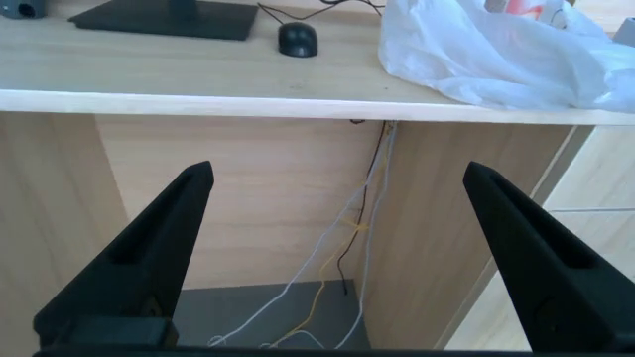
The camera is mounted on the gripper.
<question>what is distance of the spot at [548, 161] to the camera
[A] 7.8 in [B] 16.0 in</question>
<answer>B</answer>
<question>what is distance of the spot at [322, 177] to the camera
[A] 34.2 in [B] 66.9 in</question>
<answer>A</answer>
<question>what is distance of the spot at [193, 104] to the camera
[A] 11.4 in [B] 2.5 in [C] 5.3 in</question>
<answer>A</answer>
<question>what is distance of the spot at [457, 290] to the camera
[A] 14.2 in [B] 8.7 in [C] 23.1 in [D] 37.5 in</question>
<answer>C</answer>
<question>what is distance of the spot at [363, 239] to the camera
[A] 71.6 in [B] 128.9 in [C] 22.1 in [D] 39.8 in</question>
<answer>D</answer>
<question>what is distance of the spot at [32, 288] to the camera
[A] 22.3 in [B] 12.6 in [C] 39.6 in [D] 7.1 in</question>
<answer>A</answer>
